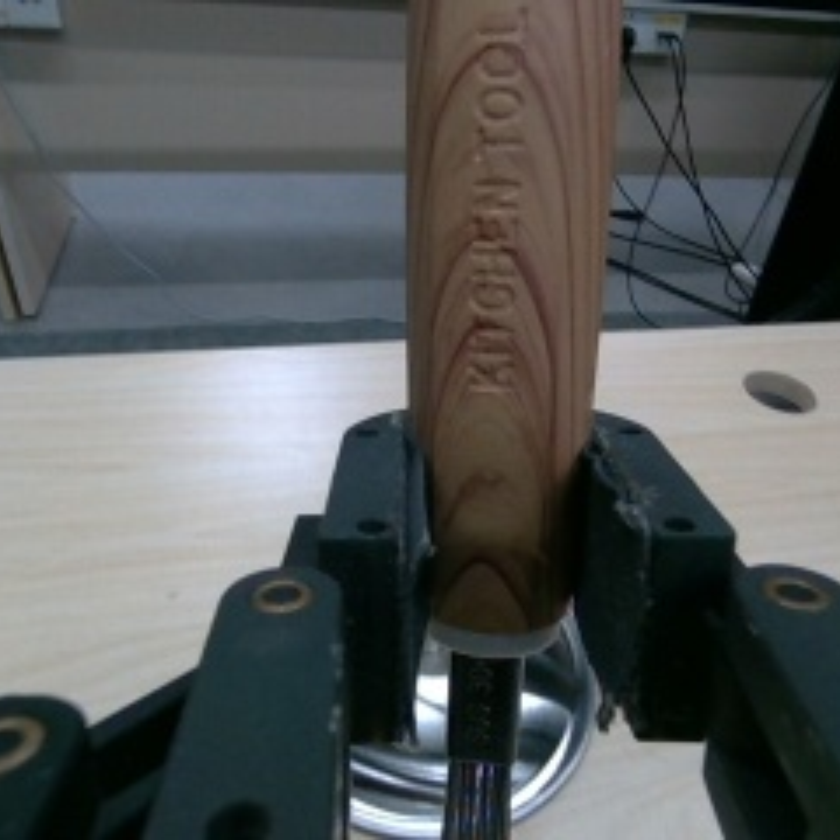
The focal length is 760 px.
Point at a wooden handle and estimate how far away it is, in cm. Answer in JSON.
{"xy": [516, 61], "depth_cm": 8.2}
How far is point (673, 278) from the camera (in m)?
1.956
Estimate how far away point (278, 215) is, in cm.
192.9
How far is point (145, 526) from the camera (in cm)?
37.0
